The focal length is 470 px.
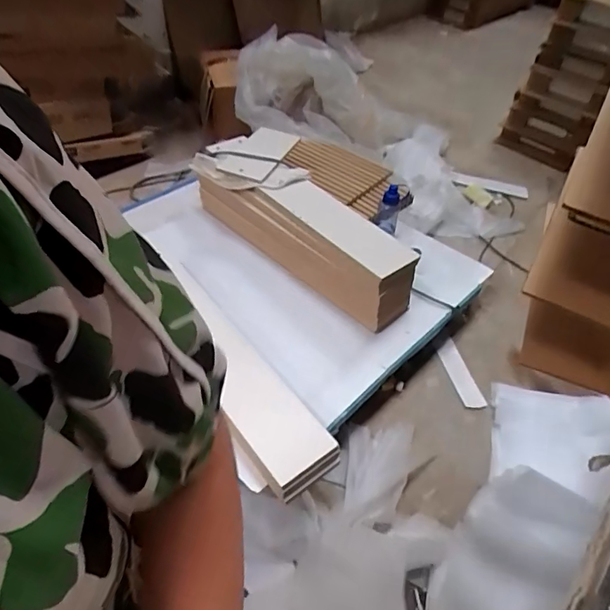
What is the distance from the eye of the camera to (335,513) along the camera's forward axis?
3.940 ft

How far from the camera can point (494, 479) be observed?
4.317 feet

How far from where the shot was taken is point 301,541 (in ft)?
3.806

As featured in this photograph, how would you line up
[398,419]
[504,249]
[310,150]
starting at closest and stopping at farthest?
1. [398,419]
2. [310,150]
3. [504,249]

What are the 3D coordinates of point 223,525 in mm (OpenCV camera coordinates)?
(-61, 163, 351)

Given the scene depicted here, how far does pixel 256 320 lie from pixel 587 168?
4.681 ft

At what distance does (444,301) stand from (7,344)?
1.634 metres

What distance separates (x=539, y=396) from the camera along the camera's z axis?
1598 millimetres

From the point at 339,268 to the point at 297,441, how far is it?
0.577 metres

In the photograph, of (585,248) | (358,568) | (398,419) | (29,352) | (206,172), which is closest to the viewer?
(29,352)

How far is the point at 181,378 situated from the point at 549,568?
117.9 centimetres

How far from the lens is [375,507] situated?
1.193m

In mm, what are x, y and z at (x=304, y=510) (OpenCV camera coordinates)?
(-1, 527, 1214)

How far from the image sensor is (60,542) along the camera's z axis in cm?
18.1

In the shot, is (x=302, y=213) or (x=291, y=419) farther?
(x=302, y=213)

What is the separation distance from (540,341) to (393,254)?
2.458ft

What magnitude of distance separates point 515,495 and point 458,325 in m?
0.642

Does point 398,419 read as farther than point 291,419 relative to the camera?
Yes

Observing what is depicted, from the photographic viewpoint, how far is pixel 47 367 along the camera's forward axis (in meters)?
0.174

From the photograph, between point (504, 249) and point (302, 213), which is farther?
point (504, 249)

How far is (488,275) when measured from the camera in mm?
1808

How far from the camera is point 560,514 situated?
4.005ft

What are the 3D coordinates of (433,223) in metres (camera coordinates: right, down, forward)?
(0.654, -0.412, 2.402)
